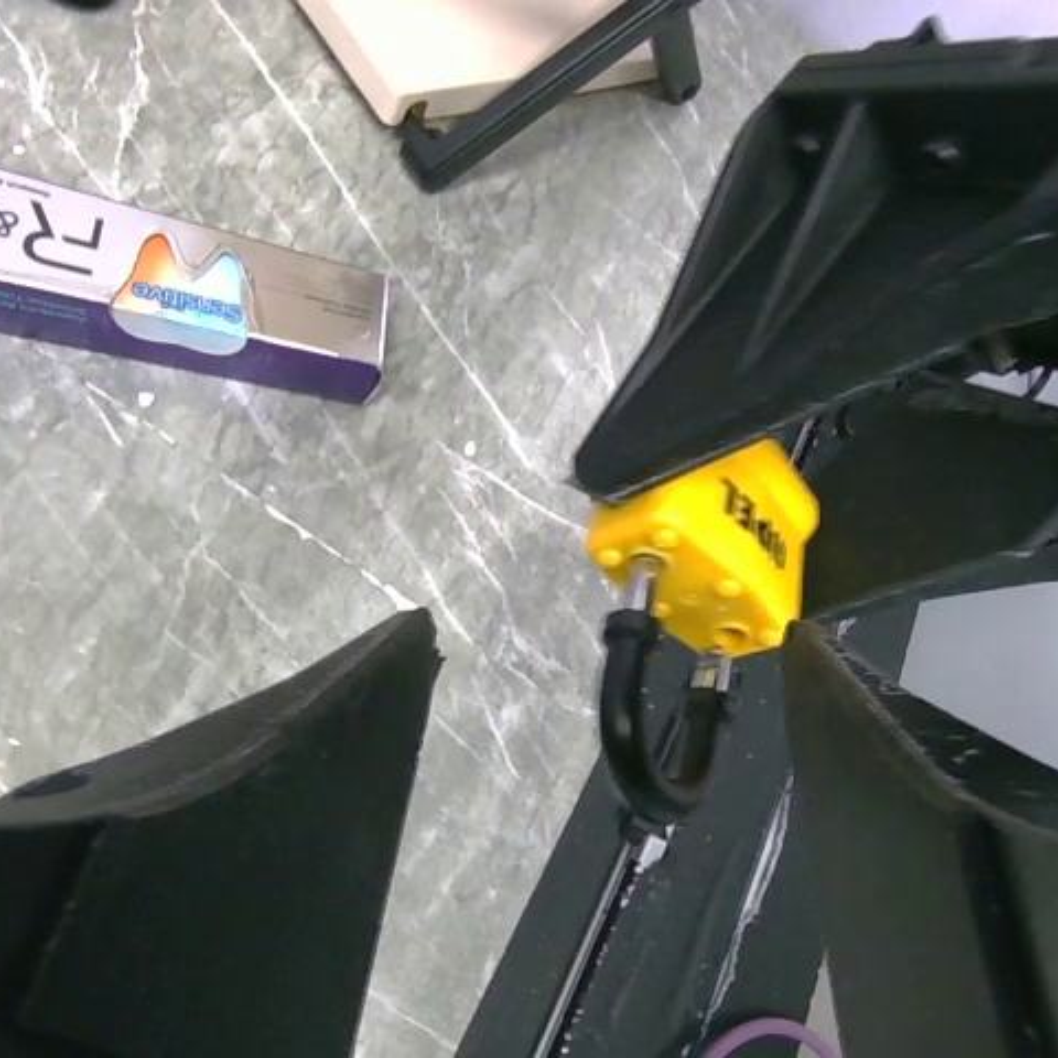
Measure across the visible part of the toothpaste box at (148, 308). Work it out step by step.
Physical size ≈ 5.8 cm
Opposite edges: (137, 358), (171, 218)
Size in the image = sqrt((171 - 137)^2 + (358 - 218)^2) = 144 px
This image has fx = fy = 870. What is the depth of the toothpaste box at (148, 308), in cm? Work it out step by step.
Distance from the camera = focal length * physical size / size in the image = 870 * 5.8 / 144 = 35.0 cm
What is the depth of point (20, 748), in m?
0.303
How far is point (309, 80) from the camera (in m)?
0.449
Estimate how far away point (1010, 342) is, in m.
0.178
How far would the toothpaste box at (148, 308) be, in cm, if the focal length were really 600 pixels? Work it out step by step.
Distance from the camera = focal length * physical size / size in the image = 600 * 5.8 / 144 = 24.2 cm
